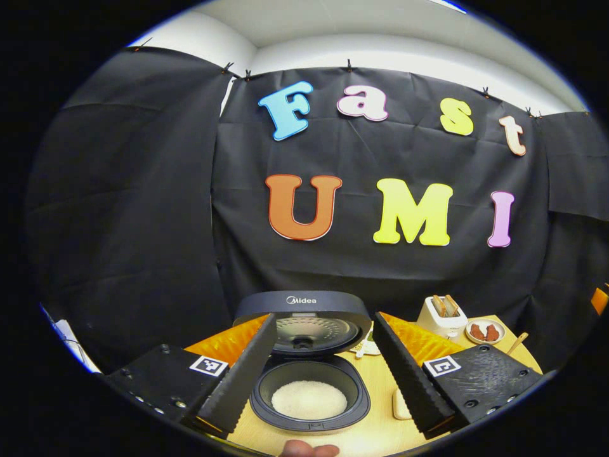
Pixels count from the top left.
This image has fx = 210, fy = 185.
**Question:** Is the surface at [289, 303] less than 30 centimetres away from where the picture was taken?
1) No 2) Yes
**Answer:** 2

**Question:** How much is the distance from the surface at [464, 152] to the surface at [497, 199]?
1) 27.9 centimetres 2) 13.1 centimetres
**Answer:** 1

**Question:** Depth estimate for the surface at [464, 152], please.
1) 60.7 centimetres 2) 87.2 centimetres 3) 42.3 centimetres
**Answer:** 1

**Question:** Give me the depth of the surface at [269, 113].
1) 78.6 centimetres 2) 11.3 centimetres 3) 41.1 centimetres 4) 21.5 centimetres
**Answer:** 1

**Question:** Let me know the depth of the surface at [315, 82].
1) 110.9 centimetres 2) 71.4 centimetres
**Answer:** 2

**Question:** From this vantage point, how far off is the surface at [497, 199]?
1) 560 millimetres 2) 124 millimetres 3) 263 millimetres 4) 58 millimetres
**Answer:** 1

